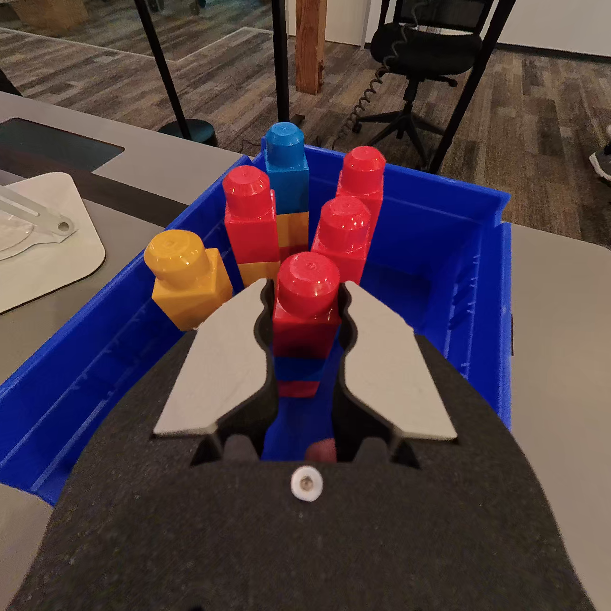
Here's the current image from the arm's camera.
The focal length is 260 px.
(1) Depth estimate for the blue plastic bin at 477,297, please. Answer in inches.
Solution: 6.8
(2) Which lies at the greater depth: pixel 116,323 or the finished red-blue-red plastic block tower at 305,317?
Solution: pixel 116,323
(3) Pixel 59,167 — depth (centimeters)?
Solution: 38.4
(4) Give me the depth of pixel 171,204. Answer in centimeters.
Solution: 34.3
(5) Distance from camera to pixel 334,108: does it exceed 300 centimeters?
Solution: no
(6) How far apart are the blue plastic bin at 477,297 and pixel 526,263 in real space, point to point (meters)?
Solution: 0.189
